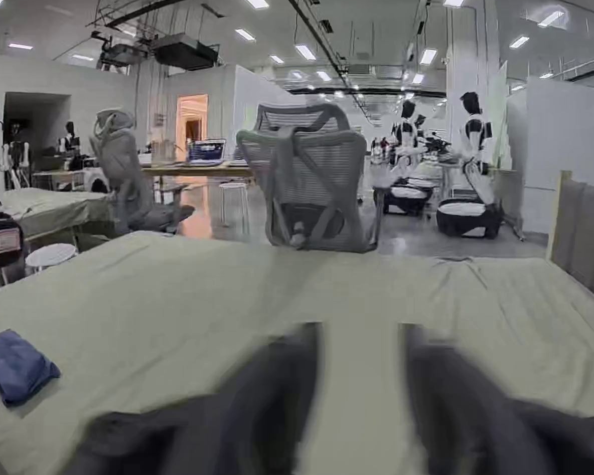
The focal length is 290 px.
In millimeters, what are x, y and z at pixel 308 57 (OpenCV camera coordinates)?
(110, -4756, 6639)

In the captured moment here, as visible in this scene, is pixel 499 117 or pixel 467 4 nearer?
pixel 499 117

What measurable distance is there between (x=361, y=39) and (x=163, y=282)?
7890 millimetres

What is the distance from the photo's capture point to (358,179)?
1027 mm

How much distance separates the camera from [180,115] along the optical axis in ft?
22.959

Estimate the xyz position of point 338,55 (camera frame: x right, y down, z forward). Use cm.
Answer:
(94.9, -508.2, 684.9)

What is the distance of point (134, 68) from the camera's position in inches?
245.02

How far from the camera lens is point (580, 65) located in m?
3.549

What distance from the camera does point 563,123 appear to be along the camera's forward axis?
1.835 meters

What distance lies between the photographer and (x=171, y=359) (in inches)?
21.70

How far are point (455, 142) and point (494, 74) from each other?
3608mm

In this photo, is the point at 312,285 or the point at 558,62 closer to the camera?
the point at 312,285

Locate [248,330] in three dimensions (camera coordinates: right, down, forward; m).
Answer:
(-0.121, 0.220, 0.662)

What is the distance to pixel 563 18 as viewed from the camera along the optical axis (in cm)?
309.5

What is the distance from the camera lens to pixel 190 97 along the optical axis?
6.779 m

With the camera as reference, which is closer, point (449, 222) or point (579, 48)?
point (449, 222)

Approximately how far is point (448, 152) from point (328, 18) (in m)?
5.927

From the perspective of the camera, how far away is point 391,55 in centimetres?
642.9

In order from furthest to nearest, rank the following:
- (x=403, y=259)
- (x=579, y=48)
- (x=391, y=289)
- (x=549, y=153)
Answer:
(x=579, y=48), (x=549, y=153), (x=403, y=259), (x=391, y=289)

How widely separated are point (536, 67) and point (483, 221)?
5493mm

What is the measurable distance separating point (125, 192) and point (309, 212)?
129.7 cm

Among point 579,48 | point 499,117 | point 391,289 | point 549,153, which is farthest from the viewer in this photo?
point 579,48

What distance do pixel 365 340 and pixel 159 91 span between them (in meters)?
8.377
